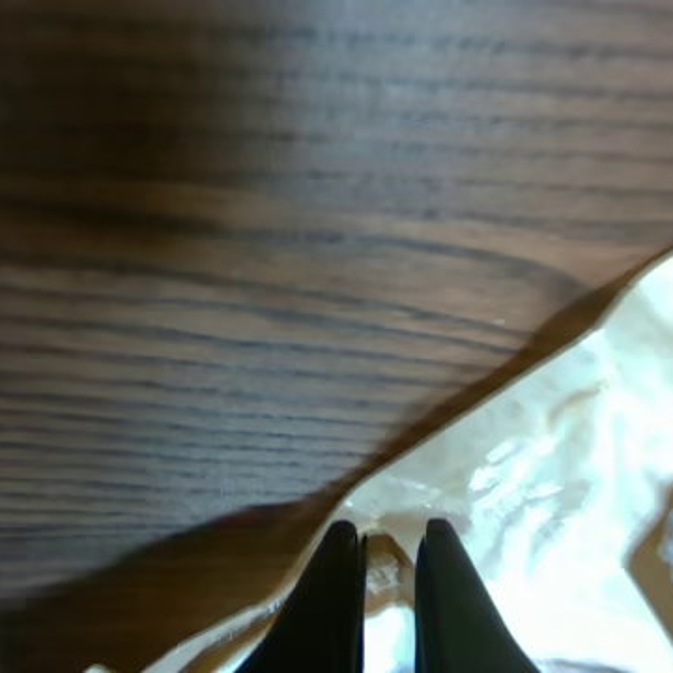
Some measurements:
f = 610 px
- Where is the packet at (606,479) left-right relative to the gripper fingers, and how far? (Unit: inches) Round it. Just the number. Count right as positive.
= 2
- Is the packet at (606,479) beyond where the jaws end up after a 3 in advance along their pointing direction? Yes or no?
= No
